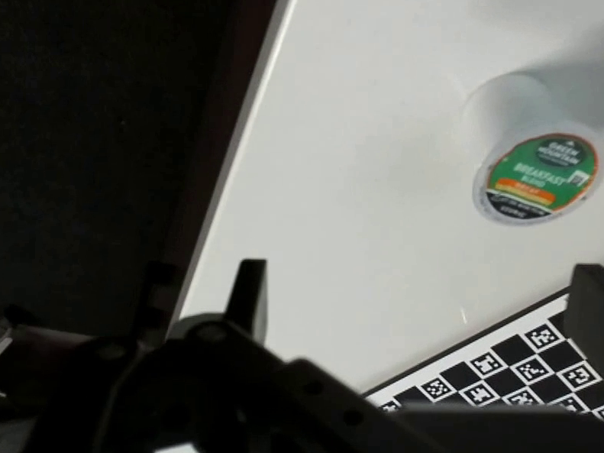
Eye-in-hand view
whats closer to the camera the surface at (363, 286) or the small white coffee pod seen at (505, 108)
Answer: small white coffee pod seen at (505, 108)
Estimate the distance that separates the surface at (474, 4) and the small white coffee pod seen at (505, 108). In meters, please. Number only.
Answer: 0.041
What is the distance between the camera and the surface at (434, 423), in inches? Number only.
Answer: 3.6
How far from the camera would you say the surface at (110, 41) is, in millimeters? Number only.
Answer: 1137
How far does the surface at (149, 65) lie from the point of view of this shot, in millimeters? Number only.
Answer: 1175
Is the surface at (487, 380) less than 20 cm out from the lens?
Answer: No.
